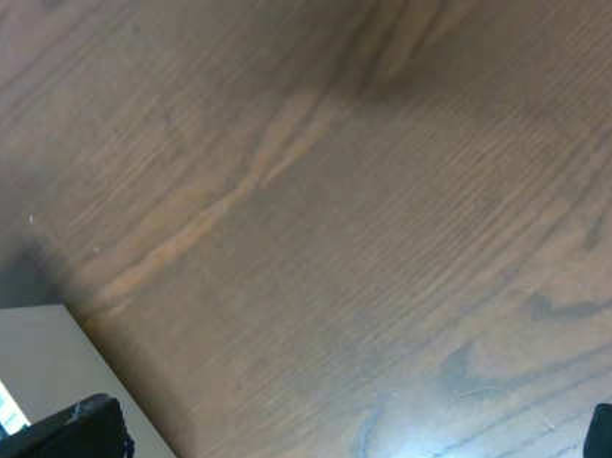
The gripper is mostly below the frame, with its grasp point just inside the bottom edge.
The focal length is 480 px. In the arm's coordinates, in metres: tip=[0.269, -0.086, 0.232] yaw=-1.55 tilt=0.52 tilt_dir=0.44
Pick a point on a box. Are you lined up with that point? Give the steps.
Box: pixel (22, 346)
Going straight down, the gripper lands at: (429, 330)
Offset right in the image ≈ -0.277 m
Offset up in the image ≈ -0.014 m
Image right, in the arm's axes = (cos(yaw), sin(yaw)) = (cos(-1.55), sin(-1.55)) = (0.021, -1.000)
Image up, in the arm's axes = (-sin(yaw), cos(yaw)) = (1.000, 0.021)
Move = offset right · image right + offset up · image up = -0.277 · (0.021, -1.000) + (-0.014) · (1.000, 0.021) = (-0.020, 0.277) m
New position = tip + move = (0.269, -0.086) + (-0.020, 0.277) = (0.249, 0.191) m
Distance to move = √((-0.020)² + 0.277²) = 0.278 m
Lined up (within 0.02 m)? 0.278 ≥ 0.02, so no
